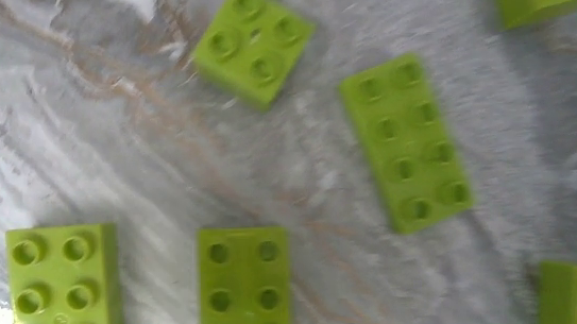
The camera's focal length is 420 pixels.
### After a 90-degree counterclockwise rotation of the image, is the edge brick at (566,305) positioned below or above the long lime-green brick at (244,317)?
above

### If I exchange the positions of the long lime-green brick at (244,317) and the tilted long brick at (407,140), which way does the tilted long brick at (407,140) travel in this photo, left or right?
left

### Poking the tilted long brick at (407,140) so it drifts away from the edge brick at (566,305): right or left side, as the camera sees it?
right

